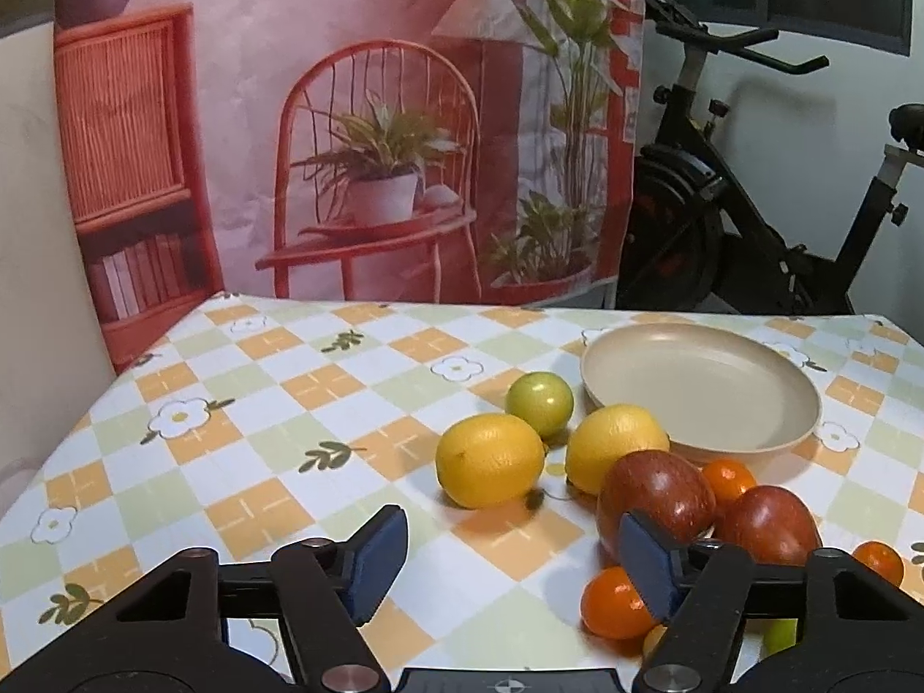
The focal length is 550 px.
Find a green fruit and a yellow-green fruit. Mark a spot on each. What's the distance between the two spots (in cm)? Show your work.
Green fruit: at (540, 400), depth: about 37.0 cm
Yellow-green fruit: at (491, 457), depth: about 29.9 cm
Gap in the image plane: about 4.2 cm
Depth gap = 37.0 - 29.9 = 7.1 cm
Total distance = sqrt(gap in the image plane^2 + depth gap^2) = sqrt(4.2^2 + 7.1^2) = 8.2 cm
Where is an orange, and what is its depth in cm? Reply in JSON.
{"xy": [613, 612], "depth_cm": 23.5}
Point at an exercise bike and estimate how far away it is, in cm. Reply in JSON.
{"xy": [682, 256], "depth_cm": 142.5}
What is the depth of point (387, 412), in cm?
41.1
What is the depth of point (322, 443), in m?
0.37
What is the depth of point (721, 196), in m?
1.28
